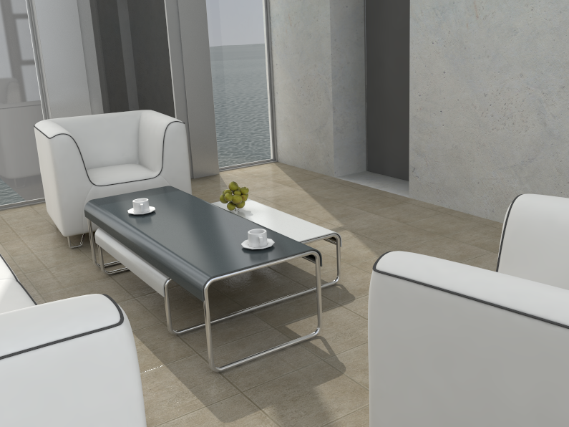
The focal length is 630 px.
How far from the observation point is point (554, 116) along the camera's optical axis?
349 centimetres

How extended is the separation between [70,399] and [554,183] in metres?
3.08

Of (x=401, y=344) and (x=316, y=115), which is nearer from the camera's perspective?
(x=401, y=344)

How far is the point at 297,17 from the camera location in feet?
17.6

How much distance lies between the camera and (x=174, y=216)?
305 cm

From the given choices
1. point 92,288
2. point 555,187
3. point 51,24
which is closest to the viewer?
point 92,288

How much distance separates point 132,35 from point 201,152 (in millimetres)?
1120

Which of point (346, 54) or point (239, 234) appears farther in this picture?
point (346, 54)

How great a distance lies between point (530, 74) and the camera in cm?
356

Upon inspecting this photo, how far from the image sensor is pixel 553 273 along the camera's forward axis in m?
1.84

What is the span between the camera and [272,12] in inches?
223

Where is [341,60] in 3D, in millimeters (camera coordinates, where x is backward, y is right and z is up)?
(-5143, 467, 1246)

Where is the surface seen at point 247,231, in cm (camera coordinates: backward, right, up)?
(-256, -15, -7)

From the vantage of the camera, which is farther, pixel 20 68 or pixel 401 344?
pixel 20 68

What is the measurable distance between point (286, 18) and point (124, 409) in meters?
4.67

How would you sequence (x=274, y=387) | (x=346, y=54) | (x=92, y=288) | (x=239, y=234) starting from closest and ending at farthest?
(x=274, y=387)
(x=239, y=234)
(x=92, y=288)
(x=346, y=54)

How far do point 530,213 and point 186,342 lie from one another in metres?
1.48

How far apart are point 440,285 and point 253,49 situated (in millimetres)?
4693

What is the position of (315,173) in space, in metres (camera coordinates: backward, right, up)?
(-5.52, 0.28, 0.35)

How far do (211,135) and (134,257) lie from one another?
279 centimetres

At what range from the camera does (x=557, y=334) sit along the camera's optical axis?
1183 millimetres

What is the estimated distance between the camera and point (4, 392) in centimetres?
119

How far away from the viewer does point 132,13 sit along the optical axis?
5.00 m
